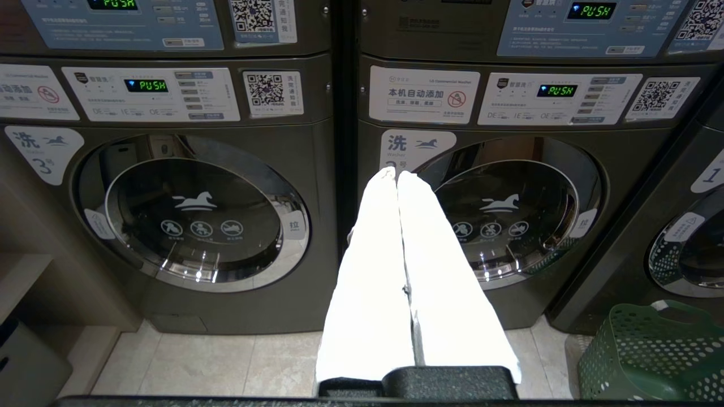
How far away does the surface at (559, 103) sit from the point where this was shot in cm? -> Somewhere near 68.1 centimeters.
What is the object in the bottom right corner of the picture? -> It is a green basket with holes in its sides.
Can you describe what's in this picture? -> A gripper with two white fingers points toward a row of dark front-loading laundry machines with labels and QR codes, standing on a tiled floor.
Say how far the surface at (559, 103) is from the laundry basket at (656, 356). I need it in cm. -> My estimate is 99.9 centimeters.
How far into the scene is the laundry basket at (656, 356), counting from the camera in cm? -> The laundry basket at (656, 356) sits about 116.4 centimeters away.
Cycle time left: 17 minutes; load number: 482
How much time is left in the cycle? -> There are 17 minutes left in the cycle.
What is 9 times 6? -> 54
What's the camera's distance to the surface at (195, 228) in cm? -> Close to 93.0 centimeters.
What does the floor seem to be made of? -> It seems to be made of light-coloured tiles.
